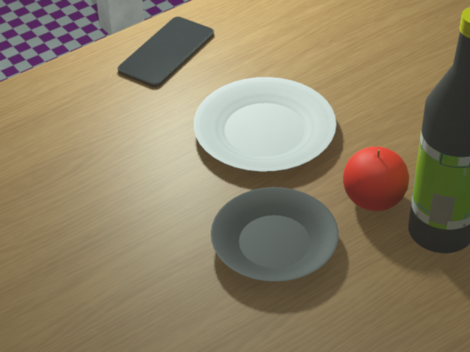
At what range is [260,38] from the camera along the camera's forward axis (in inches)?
57.81

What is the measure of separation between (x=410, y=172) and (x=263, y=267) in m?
0.240

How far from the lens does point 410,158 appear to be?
128.3 cm

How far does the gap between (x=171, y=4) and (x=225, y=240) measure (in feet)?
6.056

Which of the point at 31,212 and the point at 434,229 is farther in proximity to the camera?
the point at 31,212

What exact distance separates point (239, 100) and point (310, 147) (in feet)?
0.432

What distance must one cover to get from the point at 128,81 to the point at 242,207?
0.984 ft

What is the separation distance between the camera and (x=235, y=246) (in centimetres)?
117.6

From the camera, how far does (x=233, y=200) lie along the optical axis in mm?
1211

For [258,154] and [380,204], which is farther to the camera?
[258,154]

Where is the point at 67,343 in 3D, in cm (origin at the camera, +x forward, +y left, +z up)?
(109.1, 17.8, -17.8)

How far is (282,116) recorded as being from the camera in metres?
1.339

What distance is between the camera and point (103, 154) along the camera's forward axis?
1301mm

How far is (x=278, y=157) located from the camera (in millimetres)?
1279

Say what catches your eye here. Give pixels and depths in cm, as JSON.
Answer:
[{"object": "plate", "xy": [264, 124], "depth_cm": 132.9}]

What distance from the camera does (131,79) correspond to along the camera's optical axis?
140.8 cm

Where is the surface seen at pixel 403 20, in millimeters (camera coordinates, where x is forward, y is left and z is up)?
(1492, -244, 226)

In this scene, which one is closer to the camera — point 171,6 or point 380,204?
point 380,204
